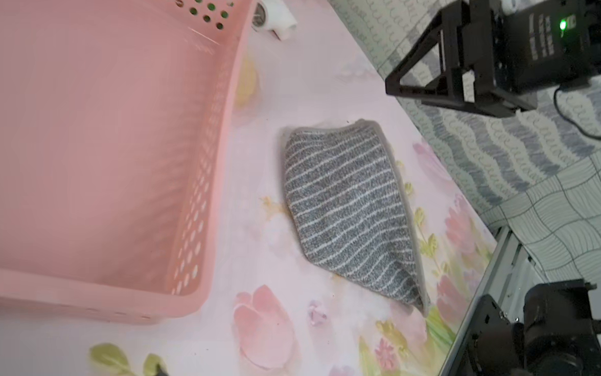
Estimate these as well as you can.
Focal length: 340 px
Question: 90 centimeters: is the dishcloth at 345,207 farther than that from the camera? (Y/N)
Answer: N

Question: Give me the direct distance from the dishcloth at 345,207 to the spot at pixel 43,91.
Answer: 28.6 centimeters

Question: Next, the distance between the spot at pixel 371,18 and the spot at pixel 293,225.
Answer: 50.3 centimeters

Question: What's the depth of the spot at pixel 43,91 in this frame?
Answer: 30.5 centimeters

